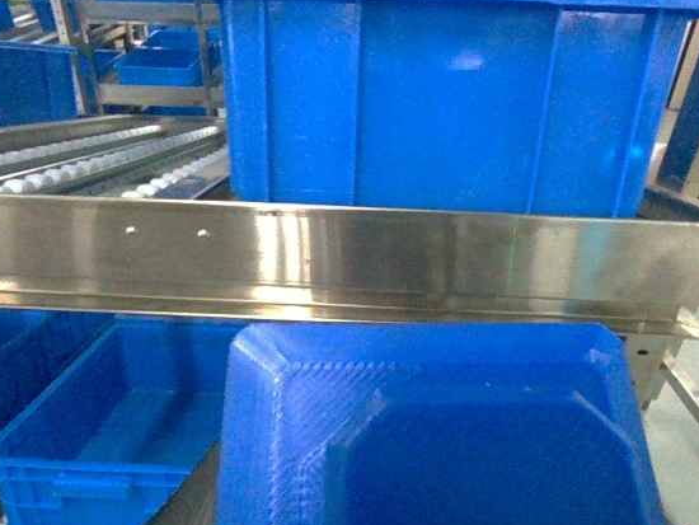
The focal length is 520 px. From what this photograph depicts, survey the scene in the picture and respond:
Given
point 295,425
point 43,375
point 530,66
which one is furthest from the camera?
point 43,375

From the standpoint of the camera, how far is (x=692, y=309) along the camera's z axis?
42.6 centimetres

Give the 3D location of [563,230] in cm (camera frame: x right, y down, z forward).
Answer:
(15.8, -2.3, 37.8)

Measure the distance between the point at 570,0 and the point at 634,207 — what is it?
0.162m

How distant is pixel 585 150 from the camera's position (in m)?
0.387

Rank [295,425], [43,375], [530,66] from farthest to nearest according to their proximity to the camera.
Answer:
[43,375]
[530,66]
[295,425]

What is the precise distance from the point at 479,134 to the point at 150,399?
0.917 meters

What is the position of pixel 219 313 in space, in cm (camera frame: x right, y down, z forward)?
(-10.6, 4.2, 42.1)

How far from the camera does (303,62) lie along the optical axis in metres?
0.374

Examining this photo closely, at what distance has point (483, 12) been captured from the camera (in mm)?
354

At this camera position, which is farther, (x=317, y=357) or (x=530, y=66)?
(x=530, y=66)

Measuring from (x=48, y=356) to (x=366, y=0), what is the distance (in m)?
1.020

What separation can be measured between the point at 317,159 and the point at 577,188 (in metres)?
0.202

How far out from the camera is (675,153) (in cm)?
52.3

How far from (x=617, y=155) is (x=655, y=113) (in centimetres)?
3.7

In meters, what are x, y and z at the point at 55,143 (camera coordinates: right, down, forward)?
(-0.551, -0.224, 0.983)

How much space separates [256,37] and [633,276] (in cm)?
33.1

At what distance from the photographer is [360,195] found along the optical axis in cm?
41.0

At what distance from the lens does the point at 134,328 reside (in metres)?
1.066

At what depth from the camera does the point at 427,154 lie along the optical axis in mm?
393

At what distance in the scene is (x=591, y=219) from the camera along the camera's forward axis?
1.234 feet

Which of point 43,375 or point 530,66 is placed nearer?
point 530,66

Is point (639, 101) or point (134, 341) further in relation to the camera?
point (134, 341)
